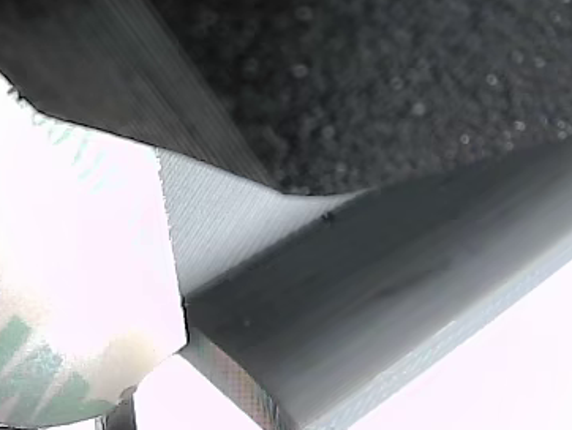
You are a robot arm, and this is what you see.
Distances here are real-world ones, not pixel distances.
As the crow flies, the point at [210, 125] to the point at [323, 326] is 60 millimetres.
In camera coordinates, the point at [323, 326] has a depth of 120 millimetres.
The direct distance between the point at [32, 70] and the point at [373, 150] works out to 22 millimetres.
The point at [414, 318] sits 123 millimetres from the camera.
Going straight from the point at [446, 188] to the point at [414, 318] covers 22 millimetres.
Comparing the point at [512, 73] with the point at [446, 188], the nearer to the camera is the point at [512, 73].
